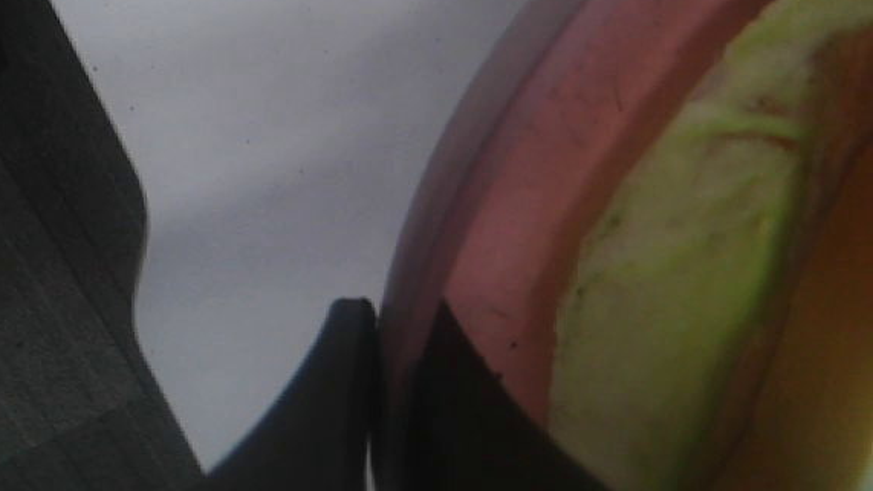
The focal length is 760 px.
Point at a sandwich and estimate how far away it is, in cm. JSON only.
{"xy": [690, 277], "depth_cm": 13.0}
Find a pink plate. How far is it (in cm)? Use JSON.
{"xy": [508, 202], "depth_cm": 12.6}
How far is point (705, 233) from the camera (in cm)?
12.8
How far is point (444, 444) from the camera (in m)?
0.08
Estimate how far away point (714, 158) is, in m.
0.13
